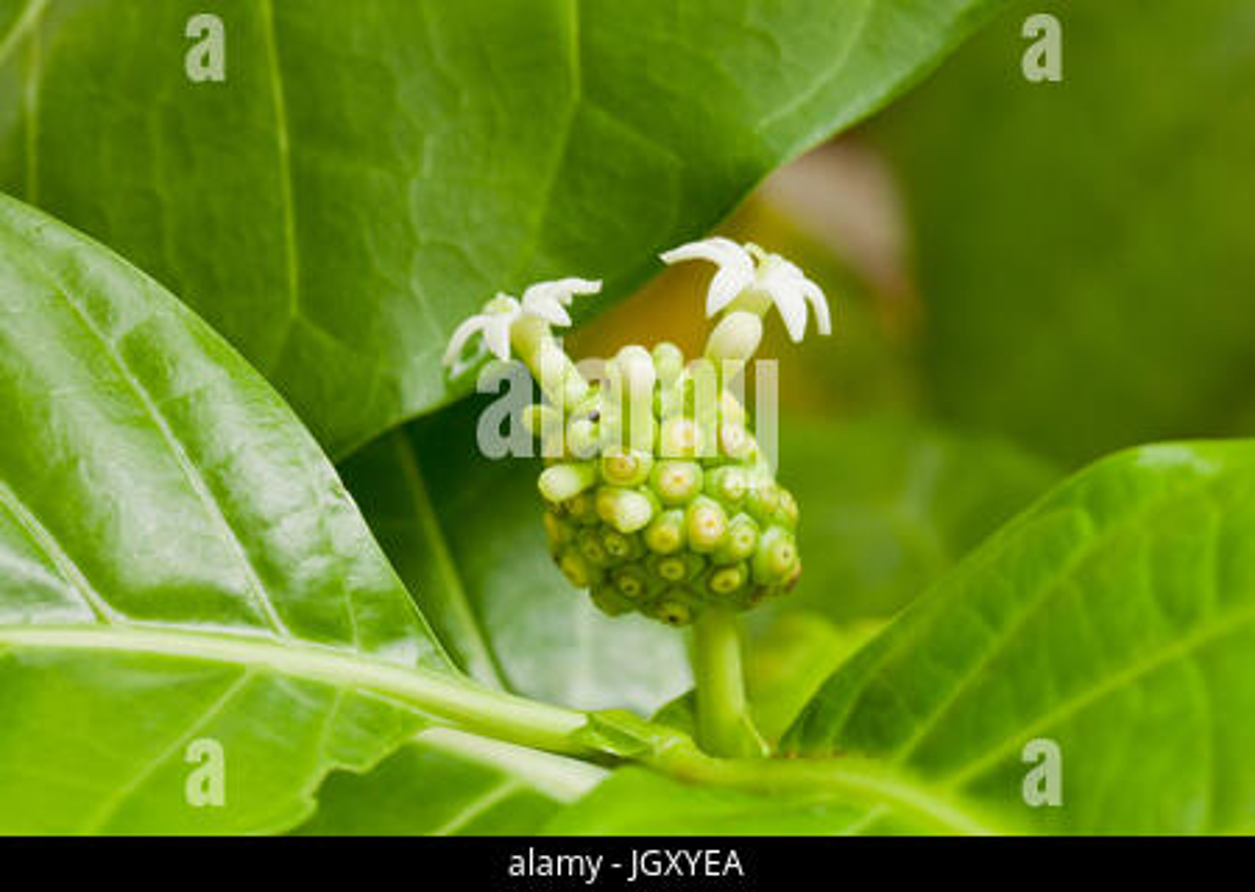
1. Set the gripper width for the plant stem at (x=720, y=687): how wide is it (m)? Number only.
0.004
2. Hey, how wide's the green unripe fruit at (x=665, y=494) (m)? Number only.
0.024
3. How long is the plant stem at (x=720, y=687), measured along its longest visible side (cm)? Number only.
1.3
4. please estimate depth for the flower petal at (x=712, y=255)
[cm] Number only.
21.8
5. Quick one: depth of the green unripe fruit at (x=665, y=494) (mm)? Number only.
210
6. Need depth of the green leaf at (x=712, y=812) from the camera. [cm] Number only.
19.6
